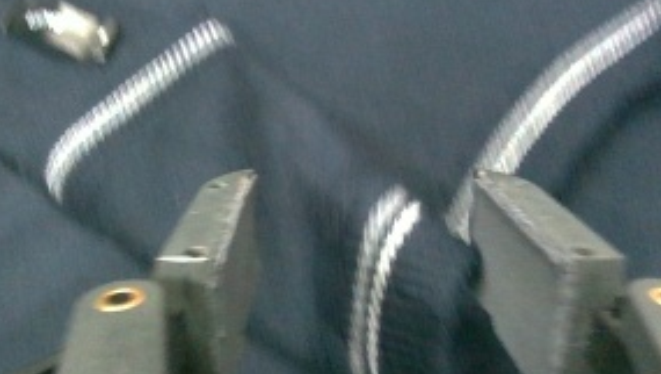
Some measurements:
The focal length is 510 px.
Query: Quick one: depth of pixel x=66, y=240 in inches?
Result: ~6.5 inches
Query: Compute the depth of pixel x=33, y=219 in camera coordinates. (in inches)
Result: ~6.8 inches
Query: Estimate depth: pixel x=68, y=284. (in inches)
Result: ~6.1 inches
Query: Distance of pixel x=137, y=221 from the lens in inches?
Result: ~6.1 inches
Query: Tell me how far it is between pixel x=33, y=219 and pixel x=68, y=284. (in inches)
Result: ~1.3 inches
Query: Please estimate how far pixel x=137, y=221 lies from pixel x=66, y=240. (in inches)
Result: ~1.3 inches
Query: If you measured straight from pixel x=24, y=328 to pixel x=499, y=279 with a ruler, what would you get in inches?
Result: ~5.4 inches
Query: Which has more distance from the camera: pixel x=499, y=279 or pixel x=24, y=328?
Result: pixel x=24, y=328
